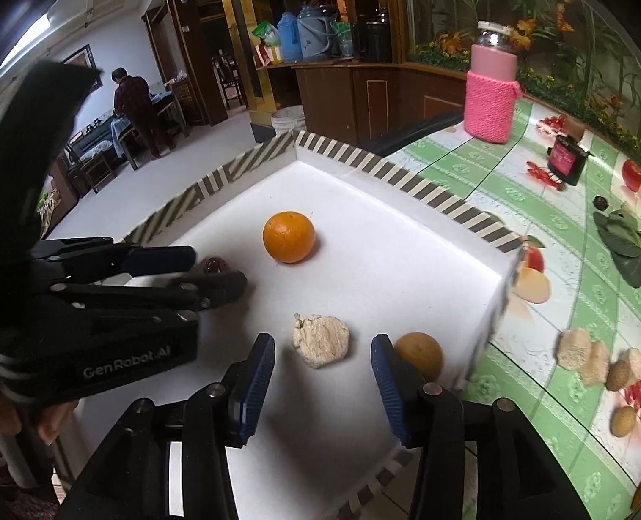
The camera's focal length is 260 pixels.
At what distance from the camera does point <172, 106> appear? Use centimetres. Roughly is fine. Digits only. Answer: 263
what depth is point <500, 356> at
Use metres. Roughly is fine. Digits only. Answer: 0.12
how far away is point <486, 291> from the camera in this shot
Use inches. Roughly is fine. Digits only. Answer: 6
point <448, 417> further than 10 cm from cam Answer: no
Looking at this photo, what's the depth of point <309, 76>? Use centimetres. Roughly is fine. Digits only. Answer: 122
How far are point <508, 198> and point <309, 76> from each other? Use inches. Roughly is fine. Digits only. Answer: 57
